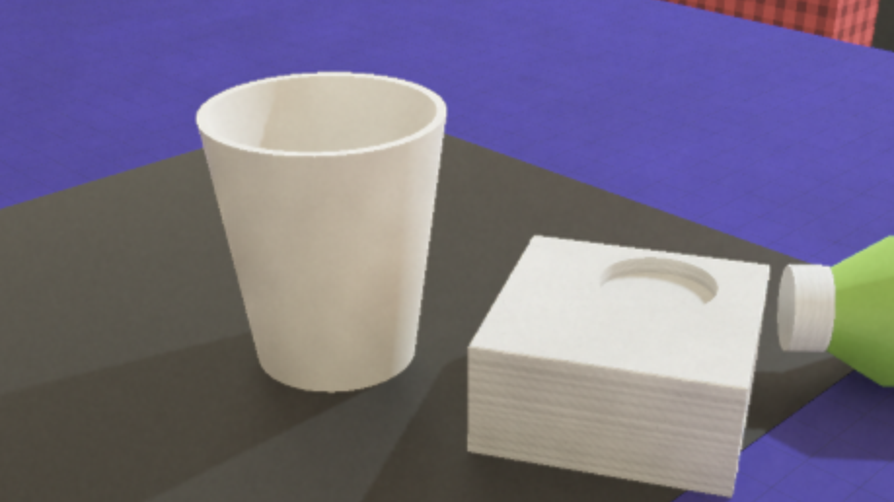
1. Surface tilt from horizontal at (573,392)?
~90°
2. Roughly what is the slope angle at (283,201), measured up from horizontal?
~82°
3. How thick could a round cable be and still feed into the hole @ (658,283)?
~4.0 cm
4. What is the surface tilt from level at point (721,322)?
~0°
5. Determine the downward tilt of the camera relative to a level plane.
~26°
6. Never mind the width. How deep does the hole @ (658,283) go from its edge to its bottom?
~0.6 cm
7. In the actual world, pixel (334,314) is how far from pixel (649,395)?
~11.0 cm
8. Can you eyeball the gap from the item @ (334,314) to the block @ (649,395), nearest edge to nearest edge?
~3.1 cm
